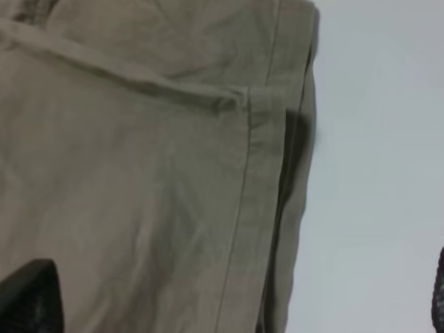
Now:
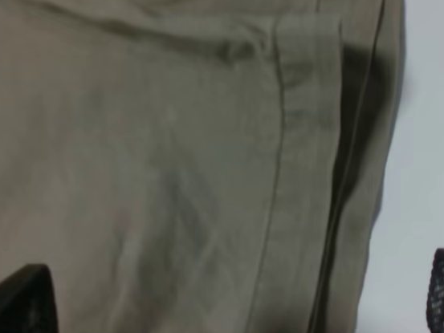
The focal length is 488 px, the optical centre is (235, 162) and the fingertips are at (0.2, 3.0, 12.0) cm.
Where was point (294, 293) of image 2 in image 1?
[254, 262]
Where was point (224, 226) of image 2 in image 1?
[207, 220]
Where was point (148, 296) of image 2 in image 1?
[156, 265]
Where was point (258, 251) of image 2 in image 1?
[231, 234]
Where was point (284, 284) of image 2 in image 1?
[248, 256]
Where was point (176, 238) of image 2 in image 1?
[175, 228]
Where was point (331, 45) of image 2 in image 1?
[281, 102]
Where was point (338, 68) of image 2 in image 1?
[282, 118]
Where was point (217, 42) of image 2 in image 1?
[214, 98]
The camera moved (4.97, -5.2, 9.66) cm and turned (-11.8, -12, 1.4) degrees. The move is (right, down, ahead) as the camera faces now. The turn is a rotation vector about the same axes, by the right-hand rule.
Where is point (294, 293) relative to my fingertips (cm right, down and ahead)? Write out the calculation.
Match in image 1: (254, 262)
Lens distortion: small
Without the rotation = (254, 262) rotated by (11.8, 12, -1.4) degrees = (359, 159)
Shift in y = 159 − 293 = -134 px
Pixels from centre = 159 − 162 = -3 px
Depth = (focal length × move down − pixels from centre × move ahead) / shift = (488 × (-5.2) − (-3) × 9.66) / (-134) = (-2537.6 − (-28.98)) / (-134) = -2508.62 / (-134) = 18.7 cm
Right of the camera = (x − centre x) × depth / focal length = (294 − 235) × 18.7 / 488 = 2.3 cm
Down from the camera = (y − centre y) × depth / focal length = (293 − 162) × 18.7 / 488 = 5.0 cm
From the fingertips = (right, down, depth) − fingertips = (2.3, 5.0, 18.7) − (0.2, 3.0, 12.0) = (2.1, 2.0, 6.7) cm
Between the fingers? no
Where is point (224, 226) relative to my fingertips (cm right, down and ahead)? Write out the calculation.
Match in image 1: (207, 220)
Lens distortion: small
Without the rotation = (207, 220) rotated by (11.8, 12, -1.4) degrees = (310, 118)
Shift in y = 118 − 226 = -108 px
Pixels from centre = 118 − 162 = -44 px
Depth = (focal length × move down − pixels from centre × move ahead) / shift = (488 × (-5.2) − (-44) × 9.66) / (-108) = (-2537.6 − (-425.04)) / (-108) = -2112.56 / (-108) = 19.6 cm
Right of the camera = (x − centre x) × depth / focal length = (224 − 235) × 19.6 / 488 = -0.4 cm
Down from the camera = (y − centre y) × depth / focal length = (226 − 162) × 19.6 / 488 = 2.6 cm
From the fingertips = (right, down, depth) − fingertips = (-0.4, 2.6, 19.6) − (0.2, 3.0, 12.0) = (-0.6, -0.4, 7.6) cm
Between the fingers? no
